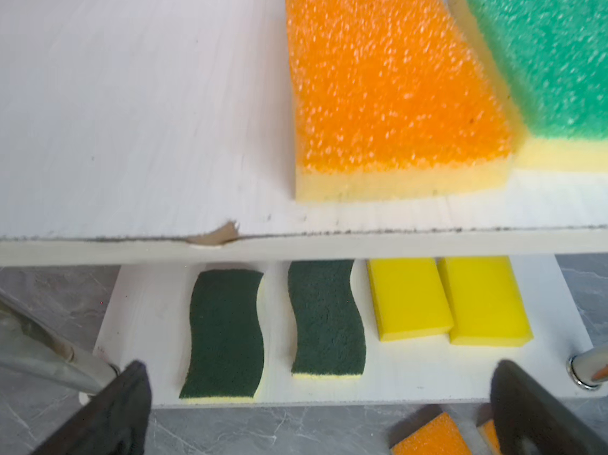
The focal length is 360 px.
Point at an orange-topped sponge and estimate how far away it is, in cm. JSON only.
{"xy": [400, 122], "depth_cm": 11.0}
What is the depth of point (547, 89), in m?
0.119
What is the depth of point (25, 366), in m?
0.247
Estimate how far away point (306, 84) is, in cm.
11.9
